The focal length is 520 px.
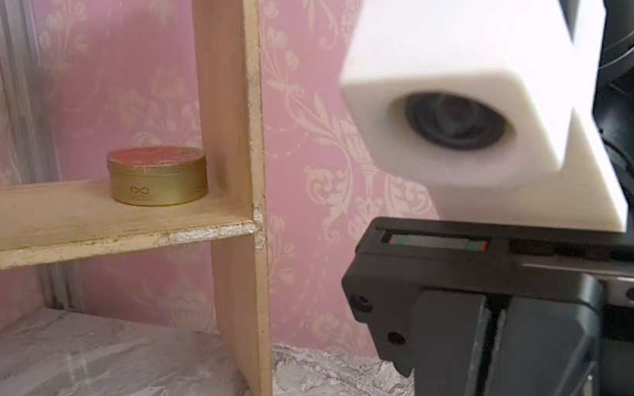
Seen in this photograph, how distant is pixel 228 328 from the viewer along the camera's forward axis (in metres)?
0.685

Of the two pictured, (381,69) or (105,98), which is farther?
(105,98)

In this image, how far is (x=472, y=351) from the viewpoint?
0.119 meters

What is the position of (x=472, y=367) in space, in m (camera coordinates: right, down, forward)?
(0.037, 0.038, 0.117)

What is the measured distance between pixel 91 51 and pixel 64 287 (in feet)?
1.115

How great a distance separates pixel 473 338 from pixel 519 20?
0.239 feet

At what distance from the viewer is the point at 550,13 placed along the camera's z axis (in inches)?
3.07

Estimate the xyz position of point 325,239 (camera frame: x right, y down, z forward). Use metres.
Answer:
(0.016, 0.056, 0.743)

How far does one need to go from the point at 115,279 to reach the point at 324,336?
338mm

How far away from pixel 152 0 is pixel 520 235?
688 mm

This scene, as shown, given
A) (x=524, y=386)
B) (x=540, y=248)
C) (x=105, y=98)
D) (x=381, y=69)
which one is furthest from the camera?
(x=105, y=98)

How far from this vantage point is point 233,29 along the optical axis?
1.676 feet

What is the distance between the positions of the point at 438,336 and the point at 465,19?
0.244 ft

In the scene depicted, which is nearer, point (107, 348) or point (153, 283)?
point (107, 348)

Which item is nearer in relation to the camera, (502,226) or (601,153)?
(601,153)

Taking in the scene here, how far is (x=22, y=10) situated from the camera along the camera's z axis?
77.0cm

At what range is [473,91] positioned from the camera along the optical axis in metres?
0.081

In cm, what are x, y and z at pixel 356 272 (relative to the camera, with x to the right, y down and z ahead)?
(1.2, 2.0, 15.0)

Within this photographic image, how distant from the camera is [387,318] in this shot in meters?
0.154

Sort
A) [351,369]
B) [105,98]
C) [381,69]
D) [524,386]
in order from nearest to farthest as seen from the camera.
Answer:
[381,69] → [524,386] → [351,369] → [105,98]

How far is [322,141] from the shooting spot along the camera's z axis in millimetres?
710

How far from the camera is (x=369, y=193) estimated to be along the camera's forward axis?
0.708 m
